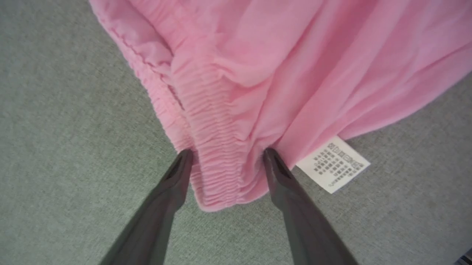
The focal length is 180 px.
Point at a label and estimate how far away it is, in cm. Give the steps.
Position in the image: (333, 165)
Edges: (313, 179), (352, 149)
Span in the image = √((352 - 313)² + (179 - 149)²) = 49 px
Real span ≈ 2.9 cm
Distance = focal length × real span / span in the image = 180 × 2.9 / 49 = 10.7 cm
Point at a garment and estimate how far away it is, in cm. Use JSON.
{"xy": [279, 74], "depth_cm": 9.2}
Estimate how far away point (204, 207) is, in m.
0.108
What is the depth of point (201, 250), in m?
0.127
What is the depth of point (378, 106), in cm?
9.6
